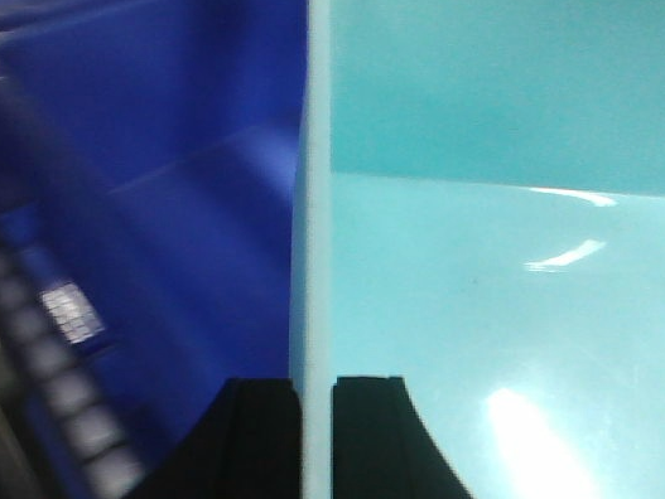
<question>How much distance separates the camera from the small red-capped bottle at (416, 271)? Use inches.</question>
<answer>no small red-capped bottle in view</answer>
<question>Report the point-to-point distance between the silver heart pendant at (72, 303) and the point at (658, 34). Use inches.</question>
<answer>not in this picture</answer>
